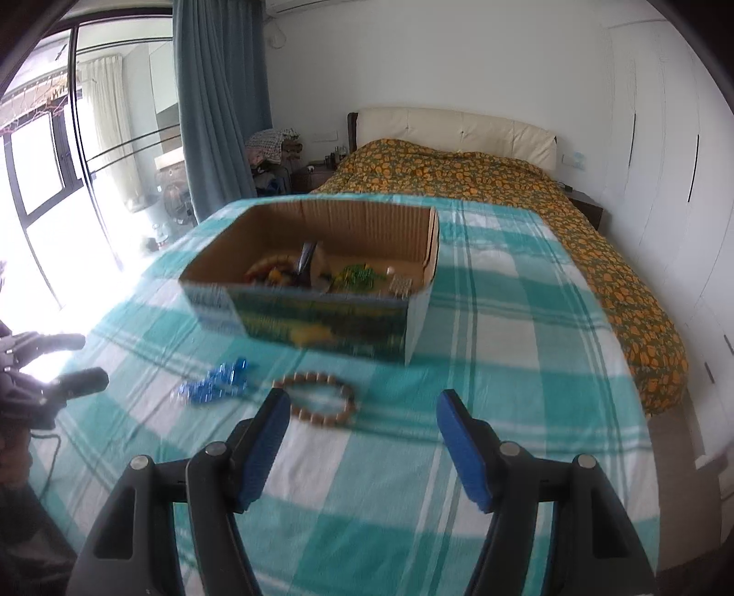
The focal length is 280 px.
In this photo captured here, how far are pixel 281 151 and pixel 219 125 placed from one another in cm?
71.9

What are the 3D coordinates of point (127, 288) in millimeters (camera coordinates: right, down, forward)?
(-502, -61, 447)

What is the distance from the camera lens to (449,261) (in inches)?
16.49

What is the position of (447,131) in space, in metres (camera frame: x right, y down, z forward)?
(0.659, -1.421, 1.748)

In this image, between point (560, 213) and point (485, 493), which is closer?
point (485, 493)

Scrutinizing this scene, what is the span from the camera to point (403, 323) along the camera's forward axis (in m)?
0.239

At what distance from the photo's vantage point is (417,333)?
0.888 ft

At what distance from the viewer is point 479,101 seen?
162.0cm

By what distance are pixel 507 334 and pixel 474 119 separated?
216.3cm

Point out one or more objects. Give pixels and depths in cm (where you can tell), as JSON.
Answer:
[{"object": "wooden bead bracelet", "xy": [319, 398]}, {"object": "orange patterned cover", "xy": [482, 179], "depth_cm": 165.2}, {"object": "open cardboard box", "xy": [321, 321], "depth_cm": 26.2}]

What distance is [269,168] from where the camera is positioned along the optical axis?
2.022 m

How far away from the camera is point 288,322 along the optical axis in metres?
0.276

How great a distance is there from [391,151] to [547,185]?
3.946ft

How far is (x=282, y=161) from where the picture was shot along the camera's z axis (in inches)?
81.45

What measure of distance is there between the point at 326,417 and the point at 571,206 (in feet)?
6.608

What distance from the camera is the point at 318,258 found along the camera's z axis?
35.1cm

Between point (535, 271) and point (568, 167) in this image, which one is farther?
point (568, 167)

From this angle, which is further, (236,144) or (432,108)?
(432,108)
